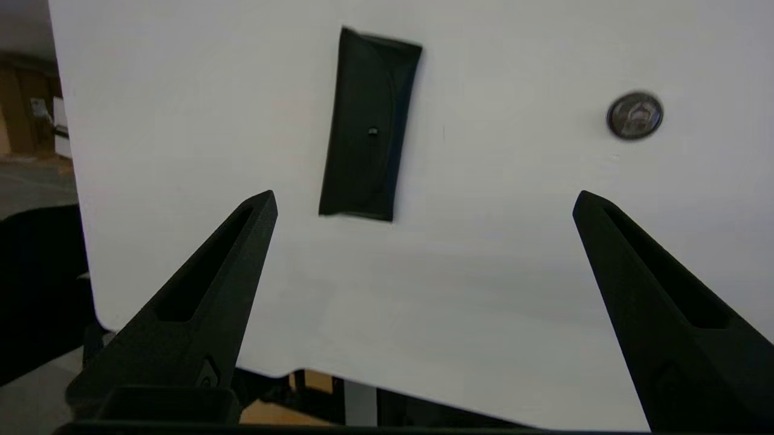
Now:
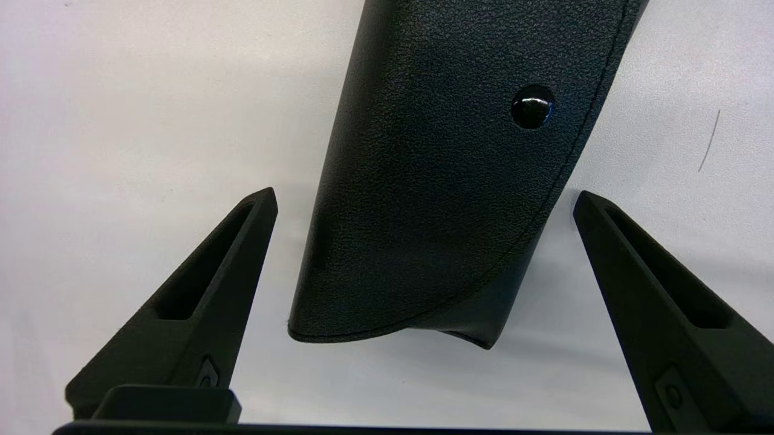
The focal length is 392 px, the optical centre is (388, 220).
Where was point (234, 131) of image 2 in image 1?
[300, 176]
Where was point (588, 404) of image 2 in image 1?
[438, 268]
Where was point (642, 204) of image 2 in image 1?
[438, 182]
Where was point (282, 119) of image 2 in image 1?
[316, 169]
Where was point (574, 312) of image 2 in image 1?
[425, 228]
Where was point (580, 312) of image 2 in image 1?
[427, 228]
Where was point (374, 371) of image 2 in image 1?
[358, 268]
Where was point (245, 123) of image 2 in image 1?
[304, 173]
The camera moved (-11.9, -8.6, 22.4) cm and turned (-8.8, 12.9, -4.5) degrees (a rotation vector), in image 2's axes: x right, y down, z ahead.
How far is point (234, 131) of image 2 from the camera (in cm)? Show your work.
Match in image 1: (300, 176)
Lens distortion: small
Corrected for the turn = (300, 176) rotated by (8.8, -12.9, 4.5) degrees = (203, 96)
Disparity in y = 96 - 131 = -35 px
Pixels from centre = 96 - 220 = -124 px
Depth = (focal length * move down - pixels from centre * move ahead) / disparity = (392 * (-8.6) - (-124) * 22.4) / (-35) = (-3371.2 - (-2777.6)) / (-35) = -593.6 / (-35) = 17.0 cm
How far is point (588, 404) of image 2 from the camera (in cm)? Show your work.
Match in image 1: (438, 268)
Lens distortion: small
Corrected for the turn = (438, 268) rotated by (8.8, -12.9, 4.5) degrees = (348, 208)
Disparity in x = 348 - 588 = -240 px
Pixels from centre = 348 - 388 = -40 px
Depth = (focal length * move right - pixels from centre * move ahead) / disparity = (392 * (-11.9) - (-40) * 22.4) / (-240) = (-4664.8 - (-896)) / (-240) = -3768.8 / (-240) = 15.7 cm
